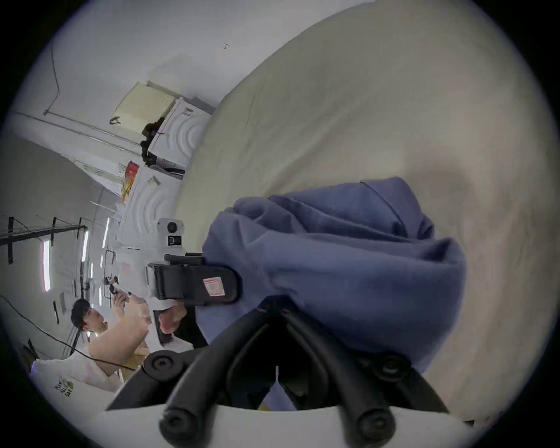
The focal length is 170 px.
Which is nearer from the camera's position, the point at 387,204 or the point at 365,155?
the point at 387,204

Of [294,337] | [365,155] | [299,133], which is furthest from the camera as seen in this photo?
[299,133]

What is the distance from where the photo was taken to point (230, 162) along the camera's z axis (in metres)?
0.324

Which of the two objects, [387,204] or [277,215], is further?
[277,215]

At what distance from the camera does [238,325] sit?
0.228 ft

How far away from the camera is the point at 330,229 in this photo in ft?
0.371

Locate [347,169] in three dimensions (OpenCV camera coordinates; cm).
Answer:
(5.5, -4.5, 12.4)

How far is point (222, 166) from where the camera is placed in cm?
35.8

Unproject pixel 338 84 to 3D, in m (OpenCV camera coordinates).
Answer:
(0.074, -0.178, 0.152)

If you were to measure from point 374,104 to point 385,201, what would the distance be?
103 millimetres

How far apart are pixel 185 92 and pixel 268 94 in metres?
1.399

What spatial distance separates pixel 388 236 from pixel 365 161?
0.063 metres

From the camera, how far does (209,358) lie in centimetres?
4.5

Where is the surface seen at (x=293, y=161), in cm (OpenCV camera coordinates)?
(1.5, -7.1, 17.6)

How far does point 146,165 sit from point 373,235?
4.353ft

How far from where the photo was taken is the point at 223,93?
3.432 feet

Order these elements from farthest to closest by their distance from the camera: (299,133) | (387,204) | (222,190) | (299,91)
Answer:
(222,190) > (299,91) > (299,133) > (387,204)

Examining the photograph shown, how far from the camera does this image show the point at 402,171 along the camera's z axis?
0.296 feet

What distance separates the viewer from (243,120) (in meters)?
0.364

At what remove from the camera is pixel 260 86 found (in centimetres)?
38.4

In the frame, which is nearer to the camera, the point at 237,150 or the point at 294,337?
the point at 294,337

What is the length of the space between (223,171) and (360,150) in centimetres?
29.6

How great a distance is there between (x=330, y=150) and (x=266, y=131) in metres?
0.152
